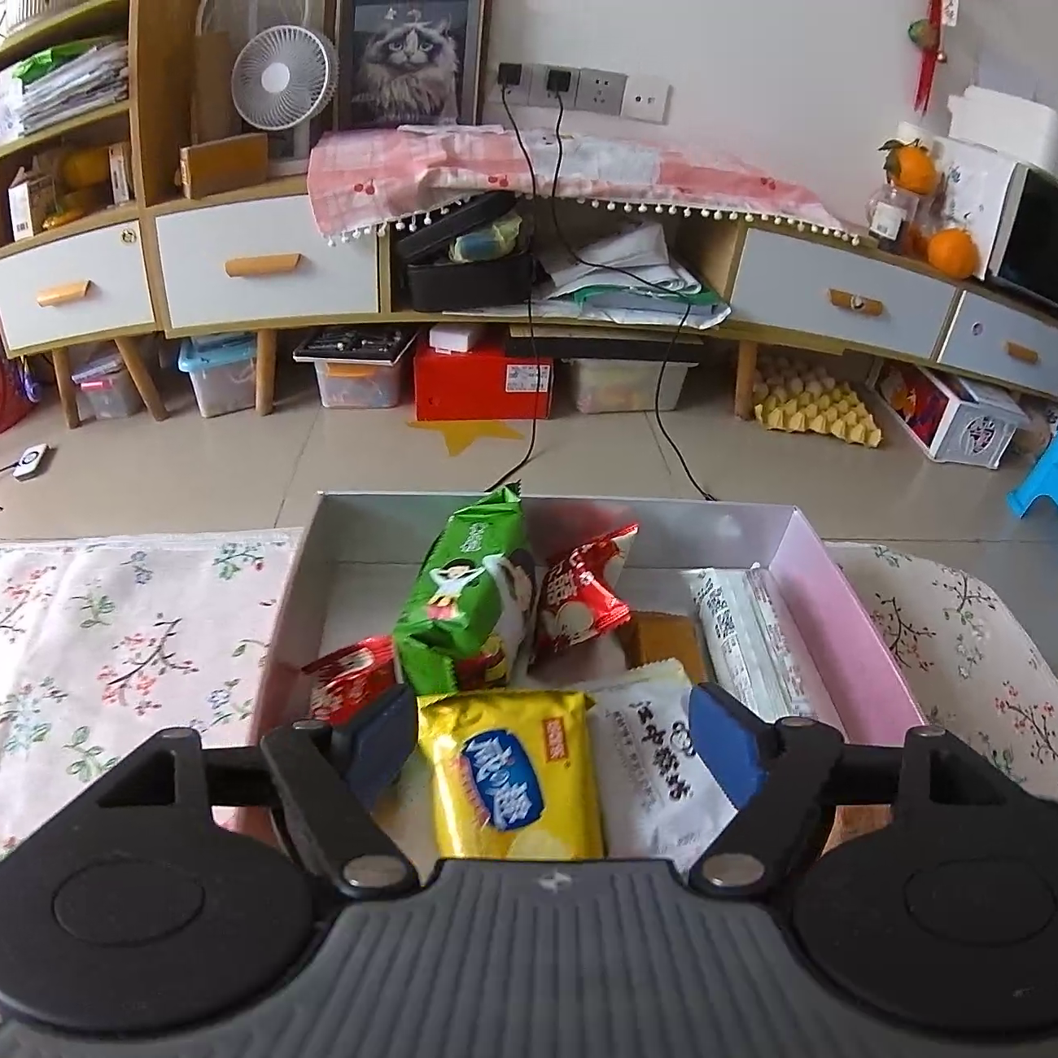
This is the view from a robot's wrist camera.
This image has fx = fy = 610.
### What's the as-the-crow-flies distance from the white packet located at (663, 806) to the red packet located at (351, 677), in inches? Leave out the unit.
4.7

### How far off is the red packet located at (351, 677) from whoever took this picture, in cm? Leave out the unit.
20.7

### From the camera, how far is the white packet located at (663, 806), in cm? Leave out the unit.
19.8

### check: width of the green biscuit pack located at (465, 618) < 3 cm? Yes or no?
no

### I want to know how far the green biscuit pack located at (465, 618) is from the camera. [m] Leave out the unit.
0.210

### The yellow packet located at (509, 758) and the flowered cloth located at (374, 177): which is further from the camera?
flowered cloth

